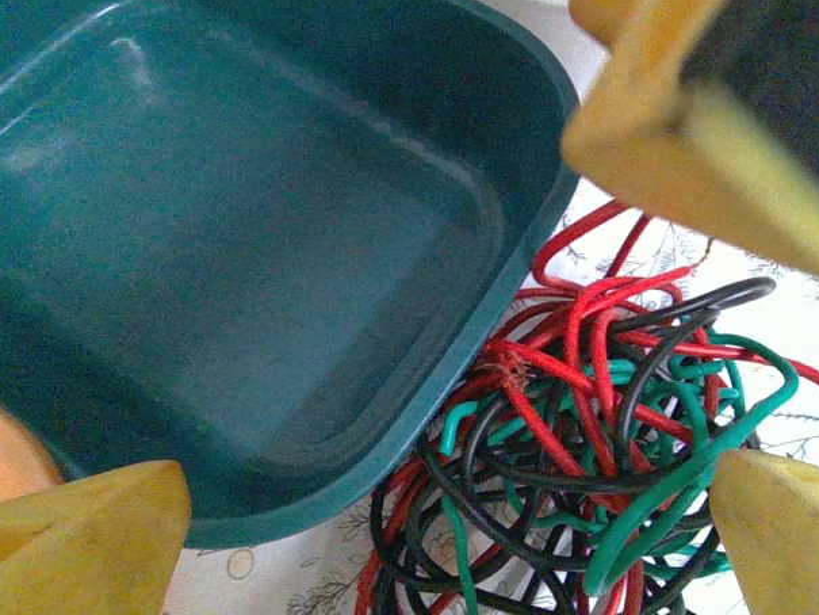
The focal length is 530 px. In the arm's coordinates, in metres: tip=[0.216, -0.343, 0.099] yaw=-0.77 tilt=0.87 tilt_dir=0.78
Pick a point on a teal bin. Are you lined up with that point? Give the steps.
Teal bin: at (287, 182)
Spot straight below the gripper: (445, 494)
Offset right in the image ~ -0.058 m
Offset up in the image ~ 0.118 m
Image right, in the arm's axes = (cos(yaw), sin(yaw)) = (cos(-0.77), sin(-0.77)) = (0.718, -0.696)
Image up, in the arm's axes = (-sin(yaw), cos(yaw)) = (0.696, 0.718)
Move = offset right * image right + offset up * image up = -0.058 * (0.718, -0.696) + 0.118 * (0.696, 0.718) = (0.040, 0.125) m
Target = tip + move = (0.216, -0.343) + (0.040, 0.125) = (0.256, -0.218) m
Distance to move = sqrt(0.040**2 + 0.125**2) = 0.131 m
Lined up (within 0.02 m)? 0.131 >= 0.02, so no
